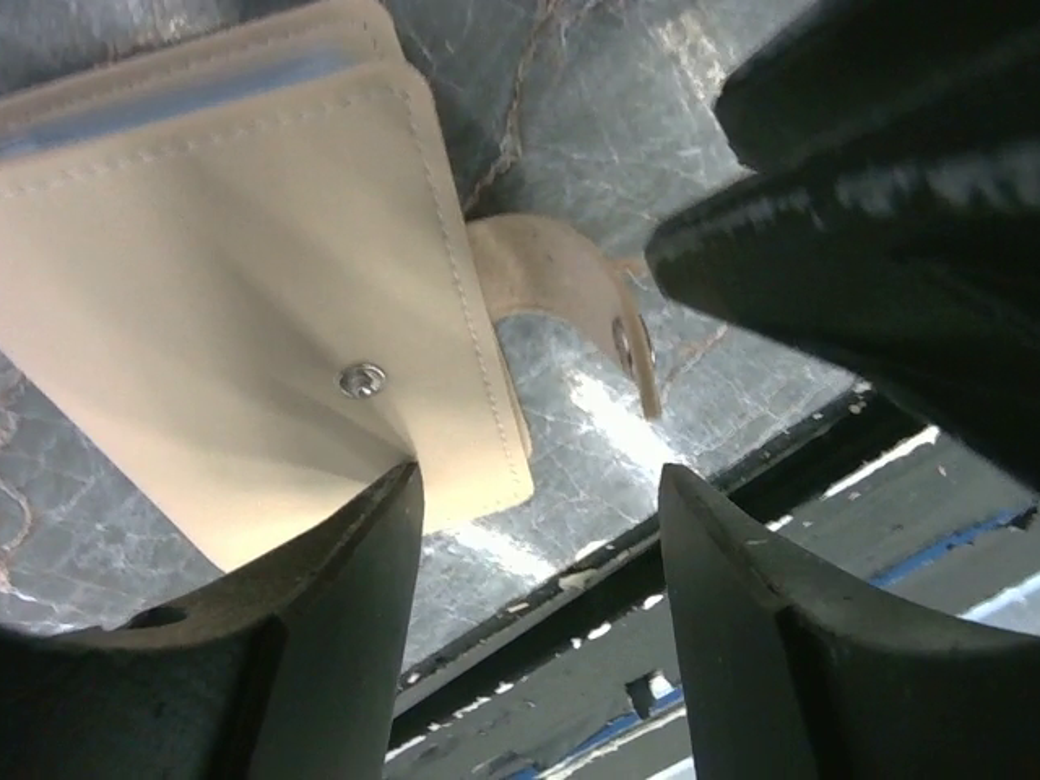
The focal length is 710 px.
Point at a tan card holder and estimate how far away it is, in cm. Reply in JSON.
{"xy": [205, 260], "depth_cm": 10.3}
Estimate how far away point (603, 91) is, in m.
0.121
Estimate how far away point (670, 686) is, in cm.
26.5
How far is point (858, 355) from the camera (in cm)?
7.8
